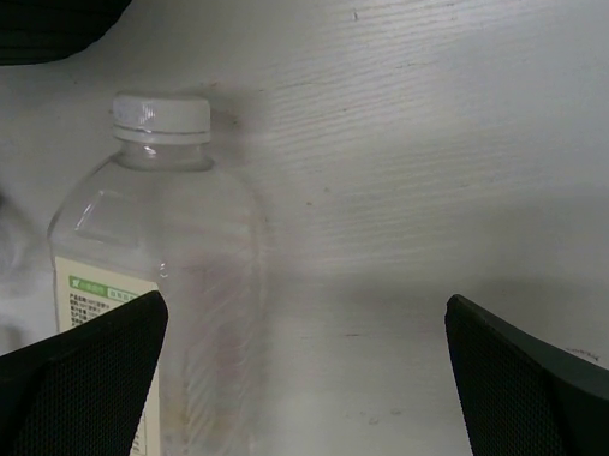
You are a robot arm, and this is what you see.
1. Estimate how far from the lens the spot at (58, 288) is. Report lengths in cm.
20.4
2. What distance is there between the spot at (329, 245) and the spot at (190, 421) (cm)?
10.9
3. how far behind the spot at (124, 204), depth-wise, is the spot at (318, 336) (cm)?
7.1
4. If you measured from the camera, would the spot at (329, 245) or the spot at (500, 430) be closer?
spot at (500, 430)
